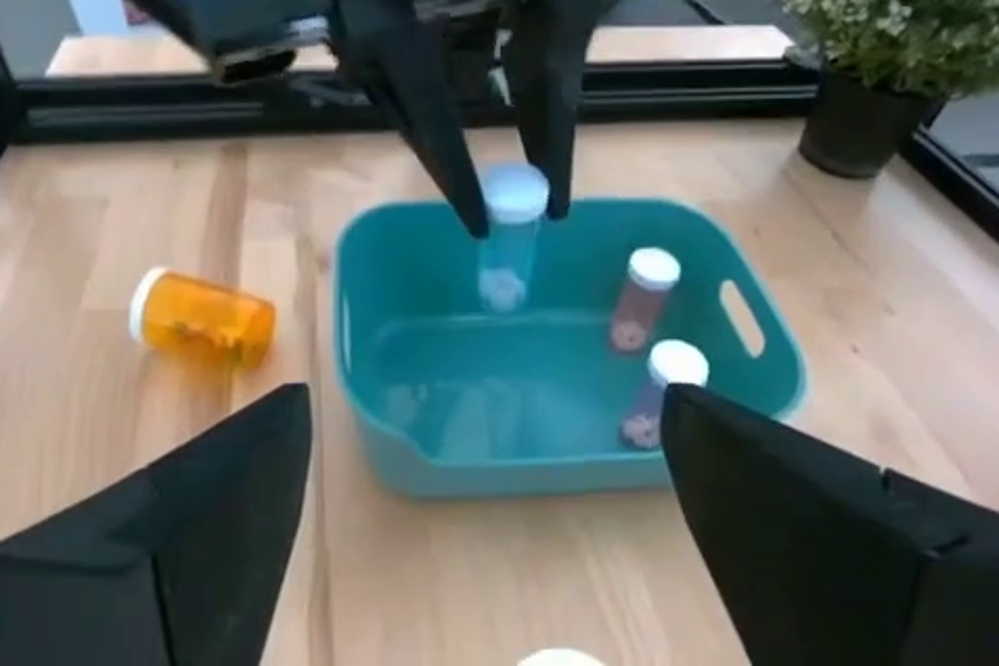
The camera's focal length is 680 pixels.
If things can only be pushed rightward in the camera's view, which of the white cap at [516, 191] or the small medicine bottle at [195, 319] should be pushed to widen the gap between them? The white cap.
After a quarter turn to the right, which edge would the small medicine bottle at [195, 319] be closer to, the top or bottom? Top.
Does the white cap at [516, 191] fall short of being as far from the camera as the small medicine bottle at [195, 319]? Yes.
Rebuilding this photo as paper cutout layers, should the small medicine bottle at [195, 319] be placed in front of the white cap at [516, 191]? No.
